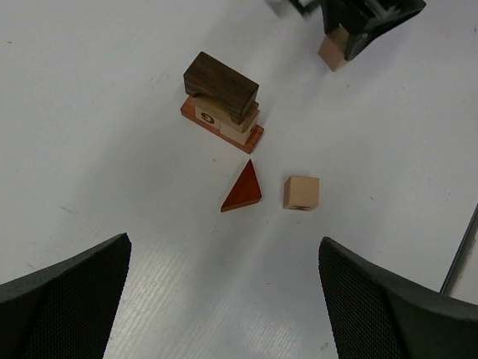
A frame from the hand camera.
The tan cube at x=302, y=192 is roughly 3.5 centimetres across.
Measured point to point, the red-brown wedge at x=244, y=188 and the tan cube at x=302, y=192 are 5.8 centimetres apart.
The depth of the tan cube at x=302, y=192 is 32.5 centimetres.
